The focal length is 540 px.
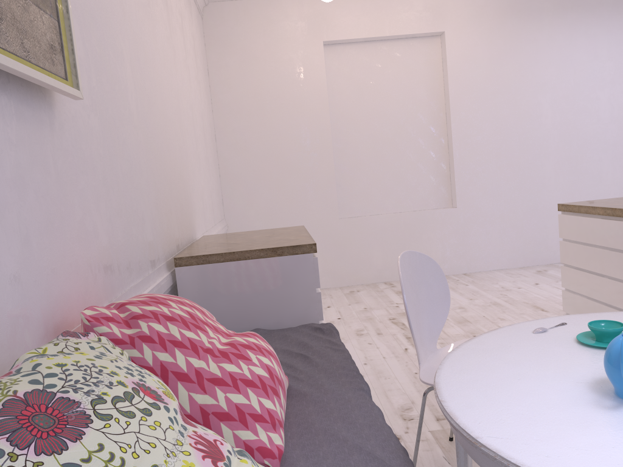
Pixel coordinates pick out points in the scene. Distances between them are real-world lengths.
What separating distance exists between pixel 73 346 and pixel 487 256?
526 centimetres

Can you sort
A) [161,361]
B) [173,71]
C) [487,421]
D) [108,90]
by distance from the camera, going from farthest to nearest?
[173,71]
[108,90]
[161,361]
[487,421]

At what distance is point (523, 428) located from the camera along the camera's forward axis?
40.5 inches

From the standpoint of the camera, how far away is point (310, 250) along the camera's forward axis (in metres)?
2.49

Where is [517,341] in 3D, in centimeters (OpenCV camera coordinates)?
(58, 30, 152)

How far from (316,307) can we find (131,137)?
1105mm

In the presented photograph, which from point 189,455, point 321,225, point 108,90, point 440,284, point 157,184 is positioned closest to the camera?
point 189,455

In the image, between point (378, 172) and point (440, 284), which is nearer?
point (440, 284)

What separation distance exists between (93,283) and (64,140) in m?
0.40

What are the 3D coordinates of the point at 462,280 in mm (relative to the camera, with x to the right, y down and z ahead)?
(1488, 466, 5332)

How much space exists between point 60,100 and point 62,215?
31 cm

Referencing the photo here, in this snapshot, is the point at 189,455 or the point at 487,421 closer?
the point at 189,455

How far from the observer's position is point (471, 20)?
5.42 metres

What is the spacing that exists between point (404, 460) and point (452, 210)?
4.59 m

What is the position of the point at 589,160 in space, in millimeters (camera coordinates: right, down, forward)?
(2904, -767, 5641)

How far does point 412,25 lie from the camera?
5.39 m

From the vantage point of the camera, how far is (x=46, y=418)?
664 mm

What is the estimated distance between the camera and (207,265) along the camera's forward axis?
2467 millimetres

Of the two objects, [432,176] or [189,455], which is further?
[432,176]

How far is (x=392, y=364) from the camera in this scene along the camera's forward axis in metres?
3.20

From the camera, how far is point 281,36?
5306 millimetres

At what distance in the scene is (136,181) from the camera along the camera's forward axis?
2102 mm

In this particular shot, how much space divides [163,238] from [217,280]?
12.5 inches
